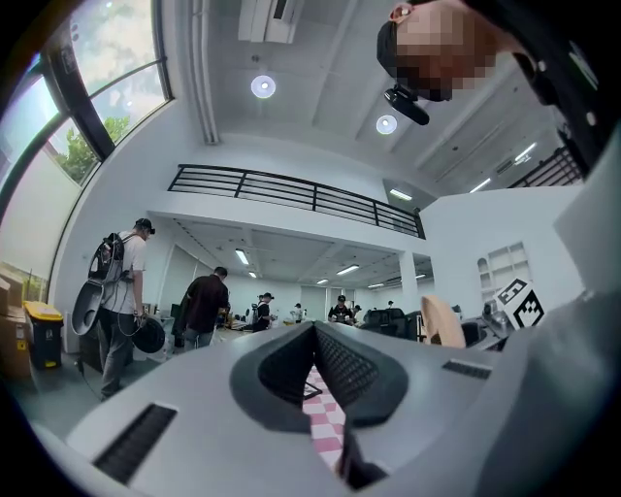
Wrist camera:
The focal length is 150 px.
### the surface at (378, 203) further from lens than the surface at (333, 275)
Answer yes or no.
no

### Tell me the distance from the viewpoint to the surface at (291, 211). Don't use digits.
eight feet

### Please report the distance between the lens and the surface at (416, 128). Don't use digits.
eleven feet

